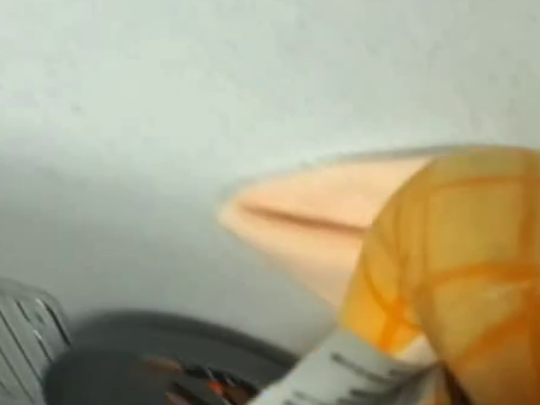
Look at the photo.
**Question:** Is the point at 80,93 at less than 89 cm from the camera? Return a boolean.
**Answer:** true

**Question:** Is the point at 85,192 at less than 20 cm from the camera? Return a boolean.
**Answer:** false

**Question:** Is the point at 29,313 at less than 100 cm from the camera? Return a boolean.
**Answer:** true

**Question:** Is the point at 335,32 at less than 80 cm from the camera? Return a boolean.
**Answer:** true

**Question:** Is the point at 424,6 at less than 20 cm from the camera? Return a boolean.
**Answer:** false

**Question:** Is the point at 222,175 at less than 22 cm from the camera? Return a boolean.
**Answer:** false

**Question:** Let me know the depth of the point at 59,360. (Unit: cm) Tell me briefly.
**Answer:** About 57.6 cm.

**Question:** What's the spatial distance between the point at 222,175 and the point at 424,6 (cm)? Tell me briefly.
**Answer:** Looks like 14.8 cm.

